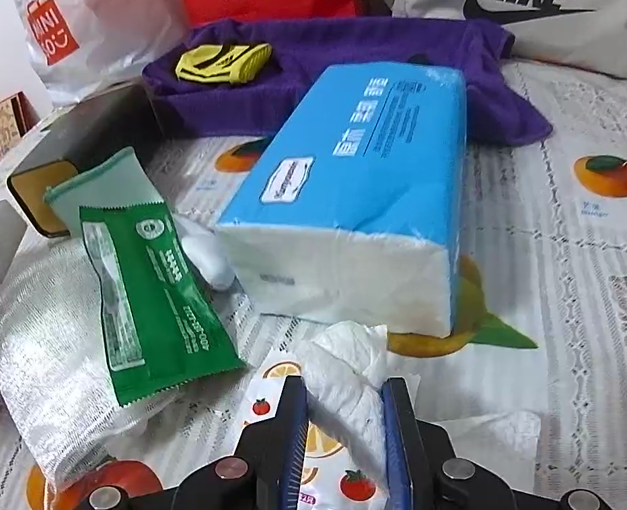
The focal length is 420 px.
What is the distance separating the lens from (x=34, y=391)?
141mm

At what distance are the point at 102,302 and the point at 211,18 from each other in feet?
1.51

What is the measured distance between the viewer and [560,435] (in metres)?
0.12

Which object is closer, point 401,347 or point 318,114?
point 401,347

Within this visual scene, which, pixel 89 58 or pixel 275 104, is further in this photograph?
pixel 89 58

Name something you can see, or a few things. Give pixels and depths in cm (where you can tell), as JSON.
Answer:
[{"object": "crumpled white tissue", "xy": [347, 372], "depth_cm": 11.2}, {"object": "purple towel", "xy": [337, 55], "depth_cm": 40.7}, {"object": "white mesh cloth", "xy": [53, 358]}, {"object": "blue tissue pack", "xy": [357, 190], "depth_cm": 14.6}, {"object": "small fruit-print tissue pack", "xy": [337, 483], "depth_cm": 12.9}, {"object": "green packet", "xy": [147, 291], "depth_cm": 17.8}]

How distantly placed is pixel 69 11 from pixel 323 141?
474mm

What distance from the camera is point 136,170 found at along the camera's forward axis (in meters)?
0.26

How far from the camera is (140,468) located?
0.470ft

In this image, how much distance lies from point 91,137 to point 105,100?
0.196 ft

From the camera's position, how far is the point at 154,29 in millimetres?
477

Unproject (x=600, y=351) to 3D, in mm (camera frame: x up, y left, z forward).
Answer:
(-39, -120, 140)

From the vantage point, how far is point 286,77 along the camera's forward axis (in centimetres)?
37.7

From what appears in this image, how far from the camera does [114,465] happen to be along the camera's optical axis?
145mm

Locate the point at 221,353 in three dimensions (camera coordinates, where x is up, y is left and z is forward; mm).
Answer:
(-41, 39, 167)

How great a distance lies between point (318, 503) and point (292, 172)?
12.4cm

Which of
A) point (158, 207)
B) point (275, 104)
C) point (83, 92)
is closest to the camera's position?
point (158, 207)

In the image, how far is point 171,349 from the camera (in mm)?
158
